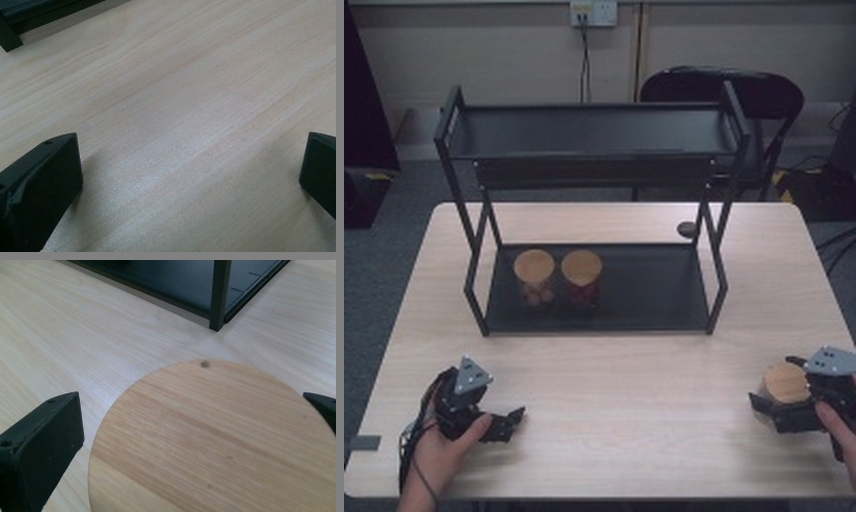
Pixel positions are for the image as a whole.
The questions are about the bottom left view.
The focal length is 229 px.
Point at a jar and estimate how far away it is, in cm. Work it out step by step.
Location: (224, 444)
Endpoints: (97, 436), (334, 436)
Size in pixels = 334 − 97 = 237 px
Real size ≈ 6.3 cm
Distance = focal length × real size ÷ size in pixels = 229 × 6.3 ÷ 237 = 6.1 cm
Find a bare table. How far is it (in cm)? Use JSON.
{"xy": [24, 343], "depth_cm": 22.8}
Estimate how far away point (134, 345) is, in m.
0.21
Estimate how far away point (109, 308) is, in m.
0.25
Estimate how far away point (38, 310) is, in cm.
26.1
